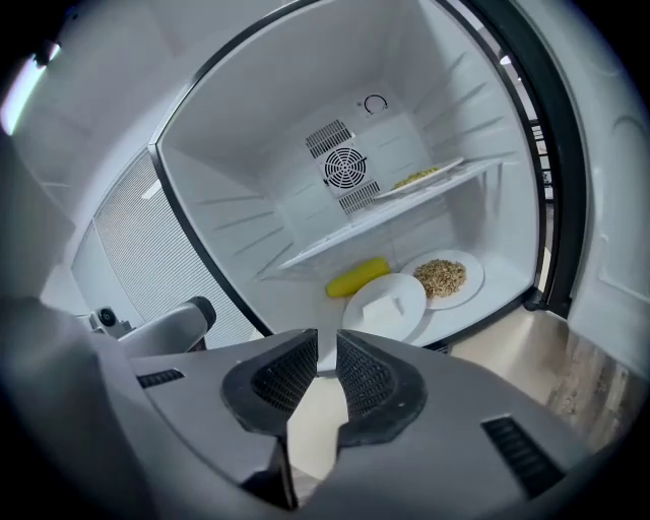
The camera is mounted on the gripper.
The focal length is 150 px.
Judging by depth only, is the plate @ 410,297 nearer to the viewer than the fridge @ 253,182?
yes

The yellow cob @ 356,274 is how far from the camera? I need it in cm.
34.4 cm

Estimate the camera's range to pixel 240,238. I need it in cm.
20.7 cm

Estimate the true distance between the fridge @ 253,182 and the yellow cob @ 356,274. I need it in cm.
30.5 cm

Can you measure the plate @ 410,297 to pixel 300,283? I need it in cm.
20.3 cm

What's the depth to pixel 446,294? I need it in cm.
19.4 cm

In this picture, how far from the camera is pixel 346,164? I need it in cm.
27.3 cm

How far does pixel 262,350 lie from the point of view of this shot? I need it in cm.
6.7 cm

